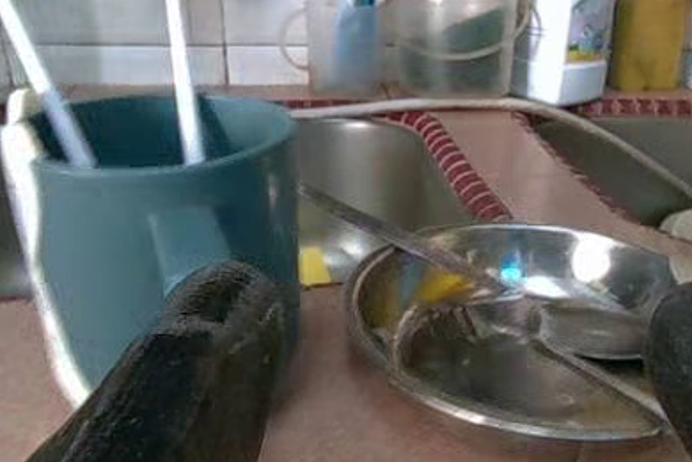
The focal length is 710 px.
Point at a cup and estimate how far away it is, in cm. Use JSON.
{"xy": [116, 231], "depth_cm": 17.8}
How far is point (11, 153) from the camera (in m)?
0.182
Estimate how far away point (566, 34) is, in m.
0.606
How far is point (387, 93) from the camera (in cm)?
63.7
